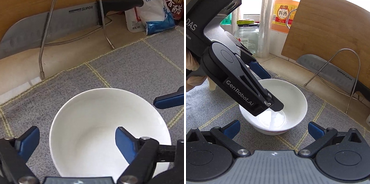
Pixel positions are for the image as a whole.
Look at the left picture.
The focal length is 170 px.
Kindly provide the distance between the spot at <151, 134> and the bowl at <103, 118>. Report lengths in m.
0.056
The spot at <151, 134> or the spot at <5, 77>, which one's closer?
spot at <151, 134>
What's the depth to the spot at <47, 170>, in m?
0.173
How far does the bowl at <103, 118> lie from the point of view of this shot, in m?
0.195
The spot at <123, 13> — depth, in m?
0.424
How far from the camera would you say the spot at <88, 97> is, in m?
0.178
